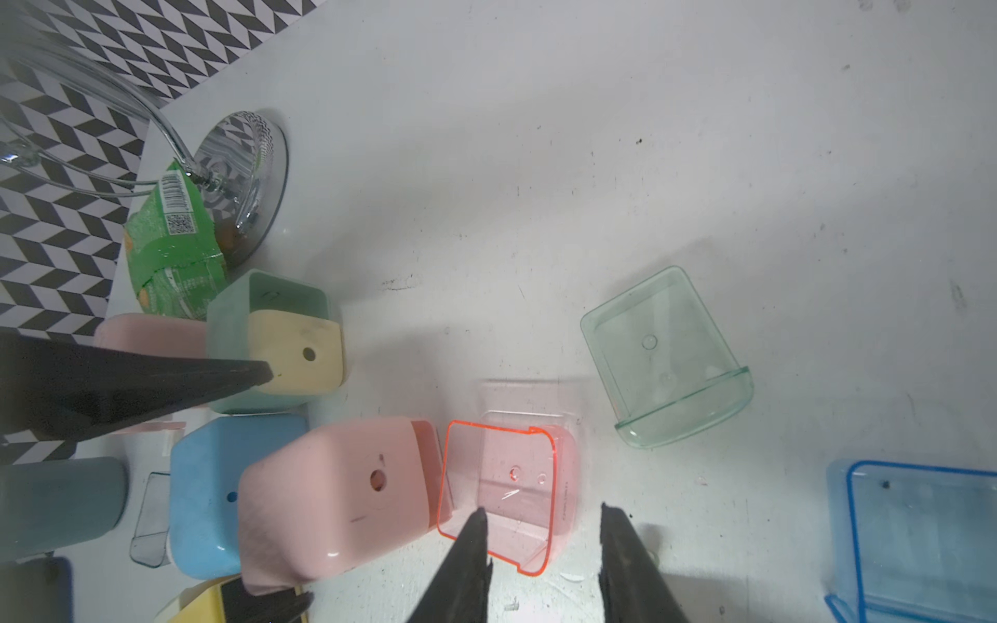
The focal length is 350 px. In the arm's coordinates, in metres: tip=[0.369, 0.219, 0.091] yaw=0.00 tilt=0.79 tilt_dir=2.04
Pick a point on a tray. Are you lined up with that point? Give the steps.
Tray: at (508, 481)
Going straight down, the gripper lands at: (596, 472)
Error right in the picture ~ -0.046 m
Error up in the picture ~ -0.008 m
Picture right, in the arm's axes = (cos(yaw), sin(yaw)) = (cos(0.00), sin(0.00)) = (1.000, 0.000)
Picture up, in the arm's axes = (-sin(yaw), cos(yaw)) = (0.000, 1.000)
Move = error right * picture right + error up * picture up = -0.046 * (1.000, 0.000) + (-0.008) * (0.000, 1.000) = (-0.046, -0.008) m
Goal = tip + move = (0.369, 0.219) + (-0.046, -0.008) = (0.323, 0.211) m
Distance to move = sqrt((-0.046)**2 + (-0.008)**2) = 0.047 m
Lined up (within 0.02 m)? 0.047 >= 0.02, so no
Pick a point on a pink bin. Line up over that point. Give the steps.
Pink bin: at (333, 496)
Going straight down, the gripper lands at: (596, 472)
Error right in the picture ~ -0.090 m
Error up in the picture ~ -0.005 m
Picture right, in the arm's axes = (cos(yaw), sin(yaw)) = (cos(0.00), sin(0.00)) = (1.000, 0.000)
Picture up, in the arm's axes = (-sin(yaw), cos(yaw)) = (0.000, 1.000)
Move = error right * picture right + error up * picture up = -0.090 * (1.000, 0.000) + (-0.005) * (0.000, 1.000) = (-0.090, -0.005) m
Goal = tip + move = (0.369, 0.219) + (-0.090, -0.005) = (0.279, 0.214) m
Distance to move = sqrt((-0.090)**2 + (-0.005)**2) = 0.090 m
Lined up before the move (within 0.02 m)? 0.090 >= 0.02, so no
